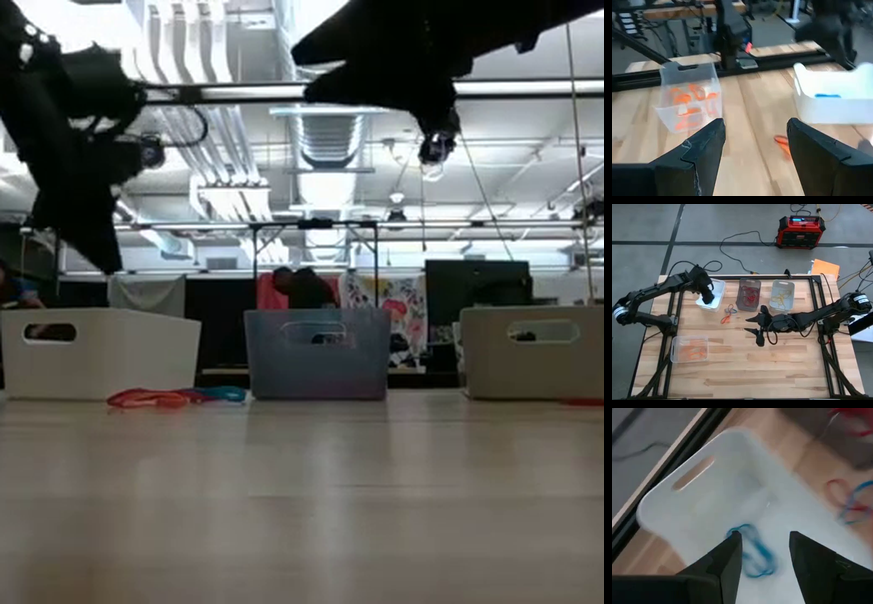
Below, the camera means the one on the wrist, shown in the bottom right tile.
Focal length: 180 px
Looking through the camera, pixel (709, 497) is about 24.8 cm away.
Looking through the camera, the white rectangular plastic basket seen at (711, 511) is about 24.6 cm away.
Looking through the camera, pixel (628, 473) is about 126.1 cm away.
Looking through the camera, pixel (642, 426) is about 132.7 cm away.
